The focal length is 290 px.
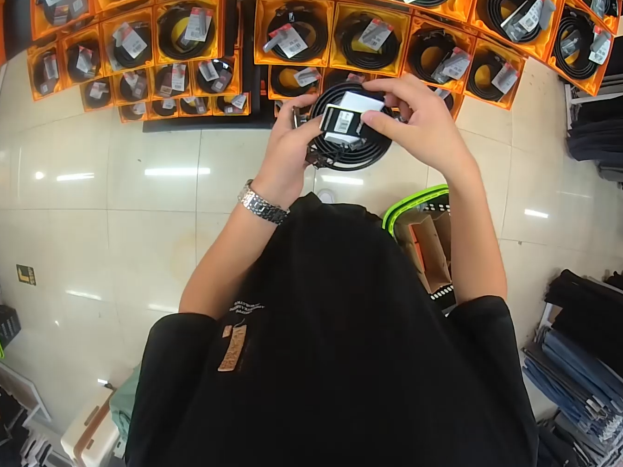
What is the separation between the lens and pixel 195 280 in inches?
13.85

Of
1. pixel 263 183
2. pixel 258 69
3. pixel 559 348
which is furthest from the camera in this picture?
pixel 559 348

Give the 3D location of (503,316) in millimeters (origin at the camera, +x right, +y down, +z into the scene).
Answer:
(256, 108, 306)

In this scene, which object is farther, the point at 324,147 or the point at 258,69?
the point at 258,69

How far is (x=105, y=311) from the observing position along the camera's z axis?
4.939ft

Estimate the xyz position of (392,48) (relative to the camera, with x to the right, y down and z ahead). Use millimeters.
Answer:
(164, -388, 488)

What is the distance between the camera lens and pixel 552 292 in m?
1.62

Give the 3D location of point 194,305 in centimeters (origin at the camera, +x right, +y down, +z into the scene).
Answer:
(-15.6, 9.4, 35.1)

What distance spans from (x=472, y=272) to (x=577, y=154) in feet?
7.12

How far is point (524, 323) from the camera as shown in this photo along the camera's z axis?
1.79 meters

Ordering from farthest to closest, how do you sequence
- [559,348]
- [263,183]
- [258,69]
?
1. [559,348]
2. [258,69]
3. [263,183]

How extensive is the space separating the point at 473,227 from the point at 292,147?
0.23 metres

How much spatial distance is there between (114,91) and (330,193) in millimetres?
1109

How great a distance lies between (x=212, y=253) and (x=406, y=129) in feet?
0.88

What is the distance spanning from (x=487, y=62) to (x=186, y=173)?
4.475ft

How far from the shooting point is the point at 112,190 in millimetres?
1343

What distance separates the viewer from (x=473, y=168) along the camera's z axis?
0.27m

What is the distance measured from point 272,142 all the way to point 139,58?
0.47m

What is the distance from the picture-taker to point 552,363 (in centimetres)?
138.6

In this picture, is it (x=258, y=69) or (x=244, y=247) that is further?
(x=258, y=69)

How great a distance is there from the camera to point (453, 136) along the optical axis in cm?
26.4

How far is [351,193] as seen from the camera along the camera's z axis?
1500mm
